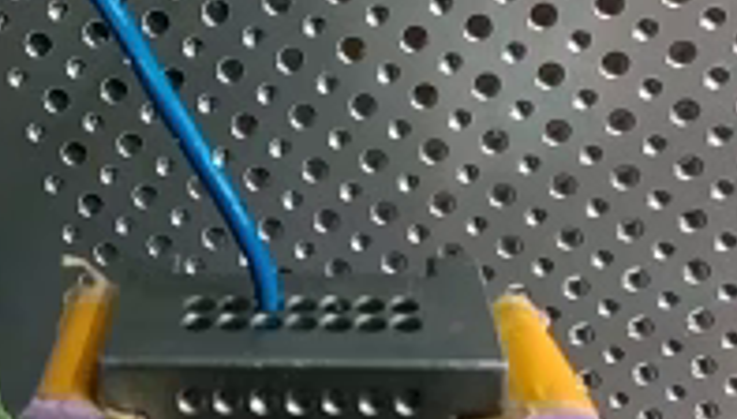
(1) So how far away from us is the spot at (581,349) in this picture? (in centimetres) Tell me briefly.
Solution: In this image, the depth of the spot at (581,349) is roughly 41.0 cm.
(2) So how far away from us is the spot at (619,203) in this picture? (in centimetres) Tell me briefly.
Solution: In this image, the depth of the spot at (619,203) is roughly 38.2 cm.
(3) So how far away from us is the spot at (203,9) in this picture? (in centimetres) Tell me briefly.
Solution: In this image, the depth of the spot at (203,9) is roughly 35.1 cm.
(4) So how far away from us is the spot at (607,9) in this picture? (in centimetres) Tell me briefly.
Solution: In this image, the depth of the spot at (607,9) is roughly 35.5 cm.
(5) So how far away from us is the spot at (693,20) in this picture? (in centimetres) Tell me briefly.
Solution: In this image, the depth of the spot at (693,20) is roughly 35.2 cm.
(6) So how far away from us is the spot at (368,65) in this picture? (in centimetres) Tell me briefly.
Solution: In this image, the depth of the spot at (368,65) is roughly 35.9 cm.
